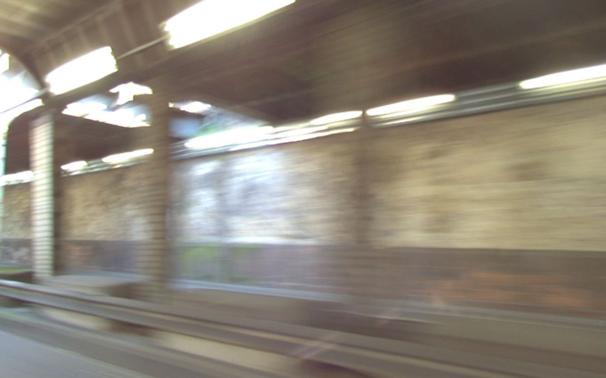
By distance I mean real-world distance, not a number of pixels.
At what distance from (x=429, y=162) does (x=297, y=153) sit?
11.8 feet

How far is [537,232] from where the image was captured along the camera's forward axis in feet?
31.7

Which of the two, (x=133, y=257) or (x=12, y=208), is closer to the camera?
(x=133, y=257)

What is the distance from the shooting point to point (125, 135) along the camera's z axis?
53.8ft

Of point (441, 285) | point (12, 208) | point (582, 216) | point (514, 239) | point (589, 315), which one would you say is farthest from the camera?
point (12, 208)

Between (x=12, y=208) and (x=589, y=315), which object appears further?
(x=12, y=208)

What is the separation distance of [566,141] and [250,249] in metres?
8.01

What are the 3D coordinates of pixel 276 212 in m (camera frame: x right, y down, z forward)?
(-0.73, 0.62, 13.50)

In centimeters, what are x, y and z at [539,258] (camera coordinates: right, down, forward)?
(437, 127, 949)

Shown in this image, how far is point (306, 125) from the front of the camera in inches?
503

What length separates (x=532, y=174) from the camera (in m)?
9.79

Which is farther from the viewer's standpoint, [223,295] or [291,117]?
[291,117]

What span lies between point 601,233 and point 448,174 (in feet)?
9.66

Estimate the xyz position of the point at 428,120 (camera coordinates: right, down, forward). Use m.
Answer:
(2.70, -1.44, 11.12)

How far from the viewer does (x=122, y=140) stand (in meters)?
17.6

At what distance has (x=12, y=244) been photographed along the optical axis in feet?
76.8

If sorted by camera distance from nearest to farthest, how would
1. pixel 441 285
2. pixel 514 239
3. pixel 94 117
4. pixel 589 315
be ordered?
pixel 589 315 → pixel 514 239 → pixel 441 285 → pixel 94 117

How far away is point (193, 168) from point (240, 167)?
81.8 inches

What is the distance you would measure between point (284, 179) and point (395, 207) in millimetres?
3328

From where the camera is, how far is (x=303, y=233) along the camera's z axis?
12.9m

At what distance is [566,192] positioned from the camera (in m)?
9.46

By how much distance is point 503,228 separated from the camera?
1004cm

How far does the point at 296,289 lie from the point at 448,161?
4.53m
